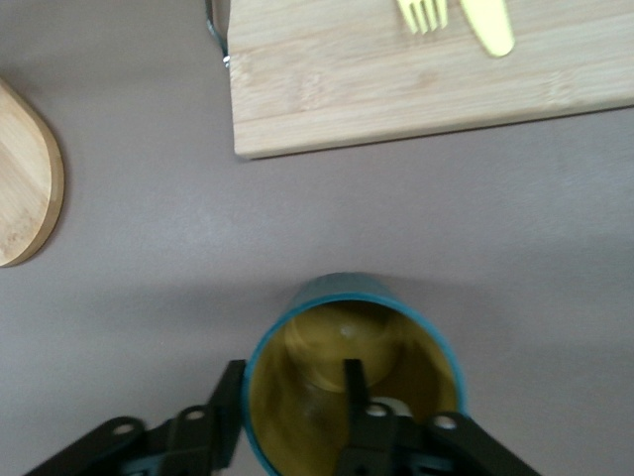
Question: Checking: how far is the surface at (x=519, y=162) from my camera right now? No need to be exact. Write numbers in words.
Answer: Twenty-one centimetres

Question: Work out how much farther the surface at (x=602, y=360) lies from the camera than the surface at (x=237, y=386) does. No need to be exact. Write numbers in words.
Answer: Seven centimetres

Question: How far is the surface at (x=469, y=293) located from the surface at (x=602, y=360)? No need to be exact. Write numbers in words.
Answer: Eight centimetres

Question: What's the front-to-back distance from the surface at (x=303, y=198) to the surface at (x=65, y=349), relative to the camera? No need to be exact. Write numbers in words.
Answer: Five centimetres

Question: What distance separates the surface at (x=495, y=422) from the camera? No need to be exact. Write numbers in words.
Answer: Twenty-two centimetres

Question: Tell me the distance between the camera and the surface at (x=469, y=293). No need to be exact. Write numbers in words.
Answer: Twenty-two centimetres

